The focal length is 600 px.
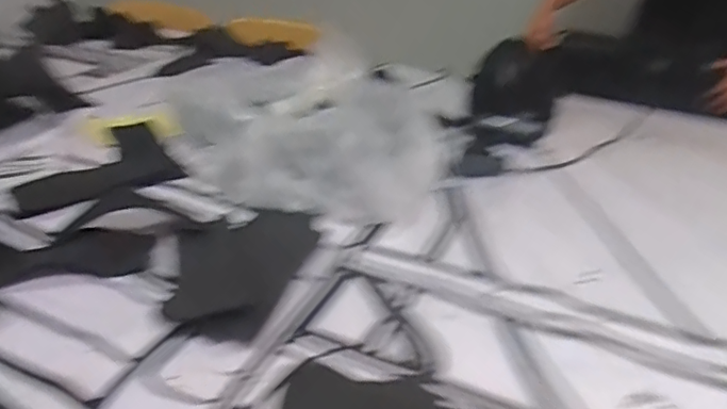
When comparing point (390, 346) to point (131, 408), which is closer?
point (131, 408)

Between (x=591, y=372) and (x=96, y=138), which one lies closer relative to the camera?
(x=591, y=372)

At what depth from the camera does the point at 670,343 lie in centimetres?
54.2

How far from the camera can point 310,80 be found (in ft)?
2.96

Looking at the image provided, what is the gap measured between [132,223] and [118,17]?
111.9 centimetres

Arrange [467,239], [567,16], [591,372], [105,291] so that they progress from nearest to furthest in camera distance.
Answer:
[591,372] → [105,291] → [467,239] → [567,16]

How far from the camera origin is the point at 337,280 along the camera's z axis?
60.3 cm

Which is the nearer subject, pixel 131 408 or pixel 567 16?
pixel 131 408

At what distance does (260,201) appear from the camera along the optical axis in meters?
0.72

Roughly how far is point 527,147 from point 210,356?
589 mm

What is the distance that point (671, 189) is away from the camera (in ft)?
2.69

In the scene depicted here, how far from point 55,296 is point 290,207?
269mm

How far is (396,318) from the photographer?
1.812 feet

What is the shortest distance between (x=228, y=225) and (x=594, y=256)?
1.306 feet

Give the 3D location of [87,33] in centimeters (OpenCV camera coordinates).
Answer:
(-81.0, -50.2, 172.2)

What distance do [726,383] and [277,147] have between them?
1.578 feet

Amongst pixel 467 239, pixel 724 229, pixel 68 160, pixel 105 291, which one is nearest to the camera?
pixel 105 291

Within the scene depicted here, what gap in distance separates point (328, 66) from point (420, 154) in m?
0.29

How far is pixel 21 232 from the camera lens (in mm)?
658

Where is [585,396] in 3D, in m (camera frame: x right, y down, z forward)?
(0.176, 0.152, 0.483)

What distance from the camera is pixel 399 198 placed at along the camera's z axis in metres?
0.70

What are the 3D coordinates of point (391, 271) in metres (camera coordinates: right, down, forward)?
(0.028, 0.069, 0.621)

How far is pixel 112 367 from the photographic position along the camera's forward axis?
0.48 m
